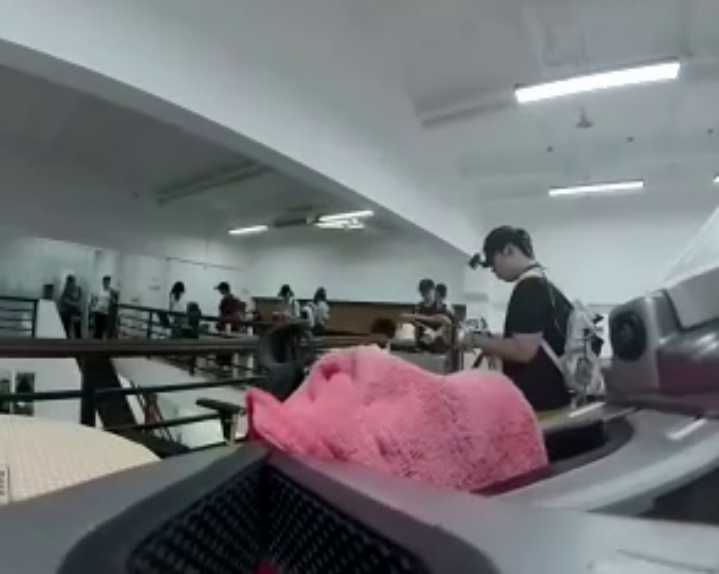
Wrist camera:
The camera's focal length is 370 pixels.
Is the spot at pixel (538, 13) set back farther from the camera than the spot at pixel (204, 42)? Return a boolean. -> true
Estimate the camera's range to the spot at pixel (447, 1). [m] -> approximately 3.02 m
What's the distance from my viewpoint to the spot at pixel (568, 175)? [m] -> approximately 6.35 m
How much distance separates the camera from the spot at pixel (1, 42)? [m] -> approximately 0.92 m
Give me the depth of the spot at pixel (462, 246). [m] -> approximately 6.26 m
